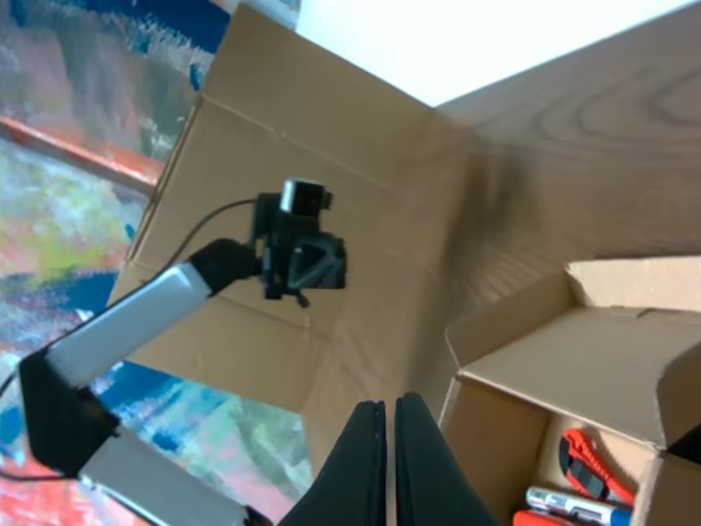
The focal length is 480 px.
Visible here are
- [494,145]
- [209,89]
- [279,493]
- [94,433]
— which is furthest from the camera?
[279,493]

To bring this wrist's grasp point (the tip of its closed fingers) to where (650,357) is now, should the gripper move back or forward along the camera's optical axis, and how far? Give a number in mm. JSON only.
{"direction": "forward", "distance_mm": 176}

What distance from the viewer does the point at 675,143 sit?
37.7 centimetres

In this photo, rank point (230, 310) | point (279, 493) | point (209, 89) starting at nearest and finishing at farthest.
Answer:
point (209, 89) < point (230, 310) < point (279, 493)

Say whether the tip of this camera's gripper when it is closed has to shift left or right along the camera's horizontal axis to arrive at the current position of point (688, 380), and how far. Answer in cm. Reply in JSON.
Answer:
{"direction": "right", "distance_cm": 14.1}

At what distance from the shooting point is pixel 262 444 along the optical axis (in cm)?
119.7

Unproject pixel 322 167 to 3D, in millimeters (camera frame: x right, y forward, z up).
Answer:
(-62, 1094, 219)

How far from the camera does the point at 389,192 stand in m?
1.133

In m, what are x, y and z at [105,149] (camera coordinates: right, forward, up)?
(-0.504, 1.023, 0.235)

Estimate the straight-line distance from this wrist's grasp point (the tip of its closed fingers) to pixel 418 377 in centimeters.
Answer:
58.9

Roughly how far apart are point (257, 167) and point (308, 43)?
0.292 m

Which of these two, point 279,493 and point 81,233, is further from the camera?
point 279,493

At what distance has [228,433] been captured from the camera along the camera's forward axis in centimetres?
117.6

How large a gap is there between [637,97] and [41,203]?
1082mm

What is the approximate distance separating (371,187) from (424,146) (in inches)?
6.22

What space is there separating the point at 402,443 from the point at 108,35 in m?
1.144

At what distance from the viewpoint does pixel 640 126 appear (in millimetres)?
425

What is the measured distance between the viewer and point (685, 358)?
195 mm

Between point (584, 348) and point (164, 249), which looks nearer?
point (584, 348)

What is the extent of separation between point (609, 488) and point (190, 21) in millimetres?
1080

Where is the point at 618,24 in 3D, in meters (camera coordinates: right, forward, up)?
(0.295, 0.492, 0.263)

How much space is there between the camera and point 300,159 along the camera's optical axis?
108.2 centimetres

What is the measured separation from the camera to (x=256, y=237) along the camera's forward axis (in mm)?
614

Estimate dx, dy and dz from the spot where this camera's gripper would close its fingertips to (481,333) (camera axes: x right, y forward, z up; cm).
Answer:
(10.1, 29.2, -2.4)

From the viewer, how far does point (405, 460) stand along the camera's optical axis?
6.6 centimetres

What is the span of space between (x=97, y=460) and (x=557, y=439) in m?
0.469

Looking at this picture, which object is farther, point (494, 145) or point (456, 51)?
point (456, 51)
